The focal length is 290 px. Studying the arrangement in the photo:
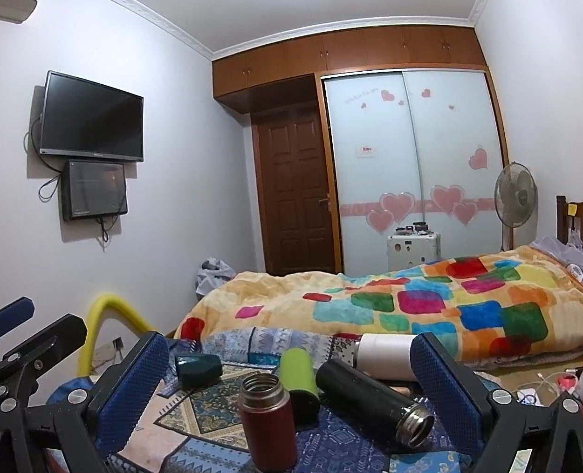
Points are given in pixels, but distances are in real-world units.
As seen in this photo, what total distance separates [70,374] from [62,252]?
595 mm

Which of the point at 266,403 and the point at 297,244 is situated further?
the point at 297,244

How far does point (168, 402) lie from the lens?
0.428 m

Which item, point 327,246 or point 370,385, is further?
point 327,246

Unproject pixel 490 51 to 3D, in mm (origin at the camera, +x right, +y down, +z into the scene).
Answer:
(1654, -1592, 1604)

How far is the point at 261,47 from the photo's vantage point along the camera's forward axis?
2317mm

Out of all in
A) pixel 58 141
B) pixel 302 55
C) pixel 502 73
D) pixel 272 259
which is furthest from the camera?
pixel 272 259

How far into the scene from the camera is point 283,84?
2407 millimetres

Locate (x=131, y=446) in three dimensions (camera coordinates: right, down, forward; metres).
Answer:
(-0.239, 0.308, 0.293)

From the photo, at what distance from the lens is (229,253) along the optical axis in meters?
2.650

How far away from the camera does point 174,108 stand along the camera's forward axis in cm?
194.1

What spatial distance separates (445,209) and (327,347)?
1833mm

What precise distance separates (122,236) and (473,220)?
248.7cm

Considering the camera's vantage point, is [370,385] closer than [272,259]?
Yes

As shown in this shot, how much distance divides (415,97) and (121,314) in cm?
261.3

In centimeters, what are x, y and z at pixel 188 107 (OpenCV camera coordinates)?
(-84.9, -108.2, 212.1)

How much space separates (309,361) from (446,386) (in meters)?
0.431

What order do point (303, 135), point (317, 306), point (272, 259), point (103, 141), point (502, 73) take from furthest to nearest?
1. point (272, 259)
2. point (303, 135)
3. point (502, 73)
4. point (103, 141)
5. point (317, 306)

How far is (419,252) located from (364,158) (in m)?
0.890

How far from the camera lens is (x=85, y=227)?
1.195 metres

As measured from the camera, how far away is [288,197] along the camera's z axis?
10.096 feet

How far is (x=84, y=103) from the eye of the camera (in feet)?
3.545

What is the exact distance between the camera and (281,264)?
10.459ft
